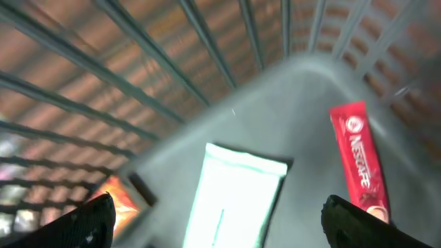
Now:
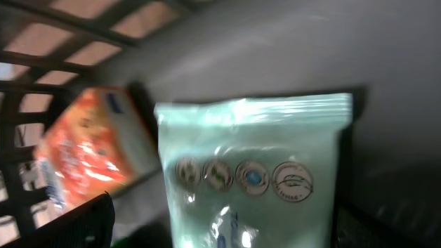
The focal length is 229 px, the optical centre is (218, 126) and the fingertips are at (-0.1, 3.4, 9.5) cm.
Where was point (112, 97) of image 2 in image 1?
[123, 179]
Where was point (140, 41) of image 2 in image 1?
[138, 154]
